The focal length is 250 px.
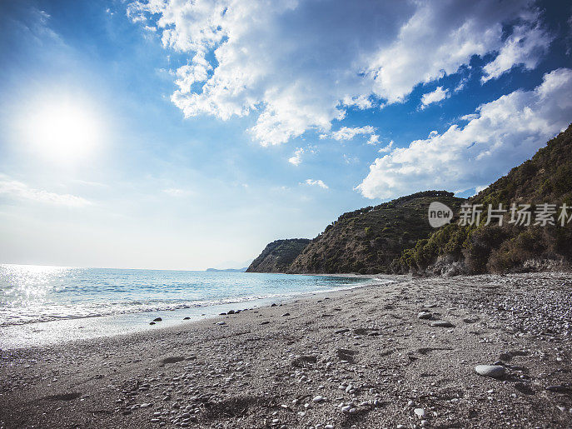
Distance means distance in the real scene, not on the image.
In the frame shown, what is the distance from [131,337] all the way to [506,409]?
40.5 feet

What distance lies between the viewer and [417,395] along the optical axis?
4628 millimetres

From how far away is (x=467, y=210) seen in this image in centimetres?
4342

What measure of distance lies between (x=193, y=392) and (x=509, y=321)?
404 inches

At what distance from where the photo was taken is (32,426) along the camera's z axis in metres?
4.45

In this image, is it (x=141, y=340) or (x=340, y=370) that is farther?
(x=141, y=340)

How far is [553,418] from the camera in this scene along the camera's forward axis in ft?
12.2

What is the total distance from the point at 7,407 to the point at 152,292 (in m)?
30.2

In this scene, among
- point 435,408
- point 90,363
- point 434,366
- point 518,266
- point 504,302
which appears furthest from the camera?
point 518,266

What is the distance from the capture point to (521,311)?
32.7 feet

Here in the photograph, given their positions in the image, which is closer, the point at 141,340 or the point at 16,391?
the point at 16,391

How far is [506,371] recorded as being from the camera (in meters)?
5.16

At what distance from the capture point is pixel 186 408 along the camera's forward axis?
477 centimetres

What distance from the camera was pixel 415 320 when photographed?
34.0 feet

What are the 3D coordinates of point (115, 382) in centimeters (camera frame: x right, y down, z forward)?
(-423, 416, 614)

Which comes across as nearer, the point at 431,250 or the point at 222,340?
the point at 222,340

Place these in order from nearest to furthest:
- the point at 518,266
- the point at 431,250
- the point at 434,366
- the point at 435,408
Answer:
the point at 435,408, the point at 434,366, the point at 518,266, the point at 431,250

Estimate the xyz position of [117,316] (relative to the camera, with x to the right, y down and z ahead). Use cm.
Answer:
(-1145, 692, 1686)

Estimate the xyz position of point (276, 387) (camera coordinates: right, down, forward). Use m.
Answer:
(-0.23, 3.76, 5.48)

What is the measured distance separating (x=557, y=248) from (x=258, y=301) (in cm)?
2768

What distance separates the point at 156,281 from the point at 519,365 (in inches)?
2667

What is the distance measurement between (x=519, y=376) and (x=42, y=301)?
31727 mm

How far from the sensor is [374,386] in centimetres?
511
